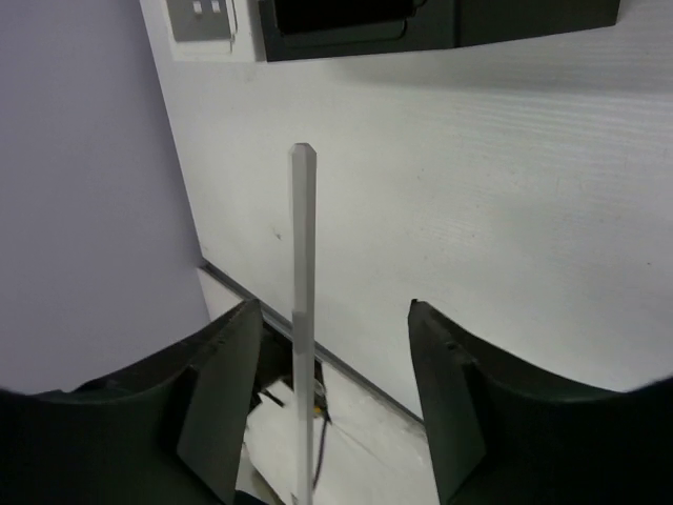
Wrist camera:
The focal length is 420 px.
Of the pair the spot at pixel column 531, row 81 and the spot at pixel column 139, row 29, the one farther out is the spot at pixel column 139, row 29.
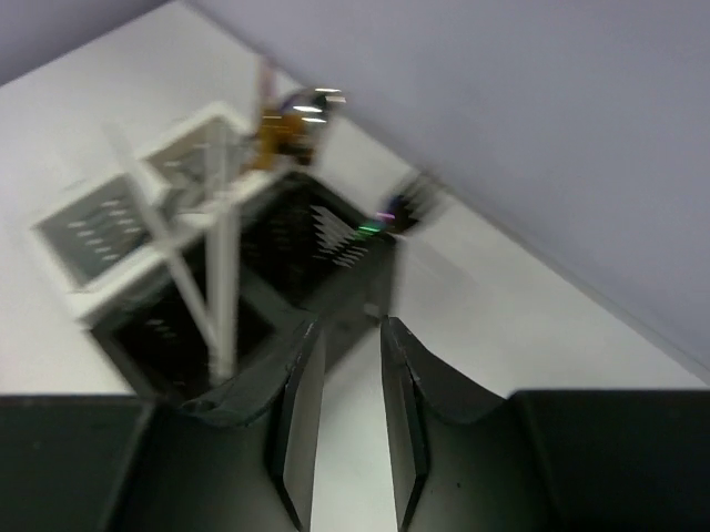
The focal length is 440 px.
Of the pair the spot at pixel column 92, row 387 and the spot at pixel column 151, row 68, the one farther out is the spot at pixel column 151, row 68.
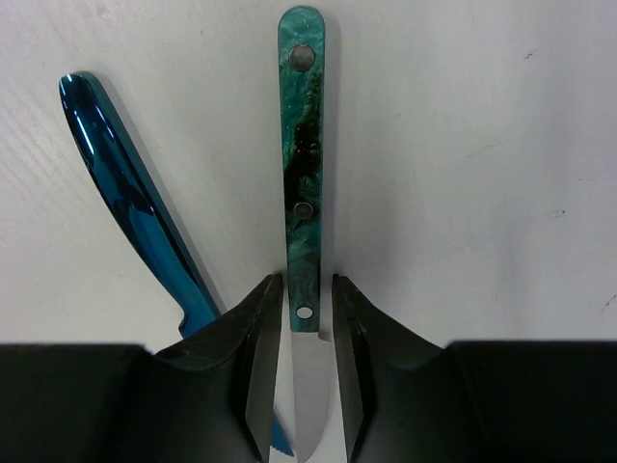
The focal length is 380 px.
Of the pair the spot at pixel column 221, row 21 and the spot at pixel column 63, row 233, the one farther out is the spot at pixel column 63, row 233.
